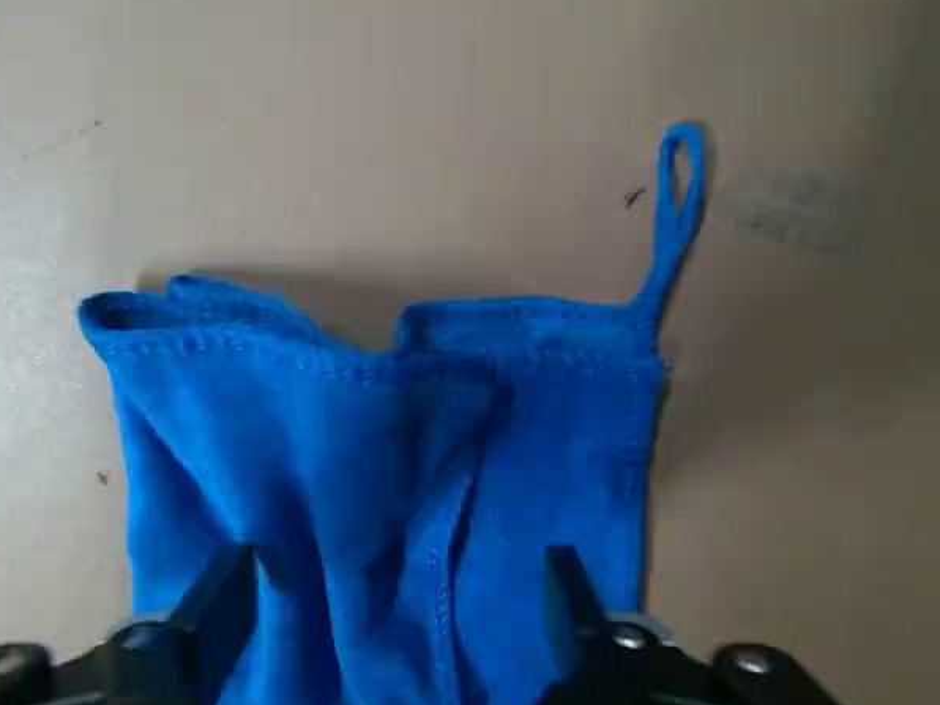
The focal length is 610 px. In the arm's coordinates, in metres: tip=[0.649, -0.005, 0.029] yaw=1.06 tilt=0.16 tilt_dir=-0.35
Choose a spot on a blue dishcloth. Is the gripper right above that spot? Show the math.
Blue dishcloth: pixel (388, 484)
Spot straight below the gripper: (404, 546)
Error right in the picture ≈ -0.002 m
Error up in the picture ≈ 0.023 m
Picture right, in the arm's axes = (cos(yaw), sin(yaw)) = (cos(1.06), sin(1.06)) = (0.489, 0.872)
Picture up, in the arm's axes = (-sin(yaw), cos(yaw)) = (-0.872, 0.489)
Move = error right × picture right + error up × picture up = -0.002 × (0.489, 0.872) + 0.023 × (-0.872, 0.489) = (-0.021, 0.010) m
Target = tip + move = (0.649, -0.005) + (-0.021, 0.010) = (0.628, 0.005) m
Length of the move = √((-0.021)² + 0.010²) = 0.023 m
Lined up (within 0.02 m)? 0.023 ≥ 0.02, so no
